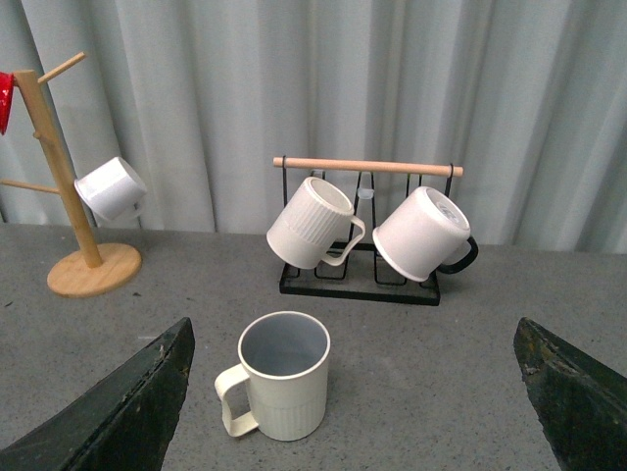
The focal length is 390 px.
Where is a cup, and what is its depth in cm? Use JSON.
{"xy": [284, 347], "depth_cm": 40.9}
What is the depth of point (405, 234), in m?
0.47
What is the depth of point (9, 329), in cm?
49.7
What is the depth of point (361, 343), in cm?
47.8
